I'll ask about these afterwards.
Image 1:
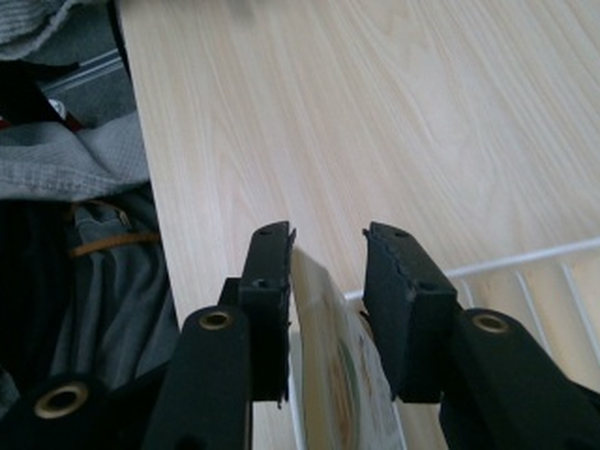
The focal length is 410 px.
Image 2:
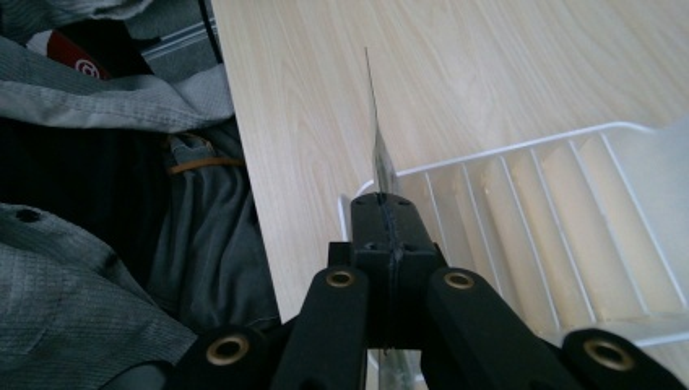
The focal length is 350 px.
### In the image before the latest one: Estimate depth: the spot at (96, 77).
Looks like 128.3 cm.

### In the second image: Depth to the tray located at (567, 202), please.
That's 29.5 cm.

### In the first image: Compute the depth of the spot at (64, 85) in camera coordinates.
Roughly 130.2 cm.

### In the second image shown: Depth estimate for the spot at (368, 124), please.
It's roughly 36.2 cm from the lens.

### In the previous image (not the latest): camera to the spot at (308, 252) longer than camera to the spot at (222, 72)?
no

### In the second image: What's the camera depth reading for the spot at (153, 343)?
The camera is 40.3 cm from the spot at (153, 343).

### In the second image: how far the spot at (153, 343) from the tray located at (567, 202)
It's about 45.2 cm.

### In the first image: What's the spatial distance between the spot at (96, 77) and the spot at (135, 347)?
The distance is about 117.7 cm.

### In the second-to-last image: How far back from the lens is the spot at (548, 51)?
Looks like 31.7 cm.

